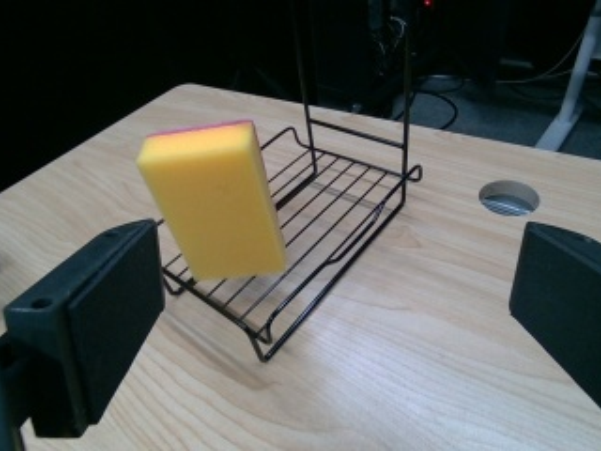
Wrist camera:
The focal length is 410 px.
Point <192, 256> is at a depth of 28.5 centimetres.
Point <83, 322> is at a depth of 6.5 centimetres.
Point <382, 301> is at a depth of 30.8 centimetres.
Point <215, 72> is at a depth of 133.5 centimetres.
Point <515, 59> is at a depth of 185.6 centimetres.
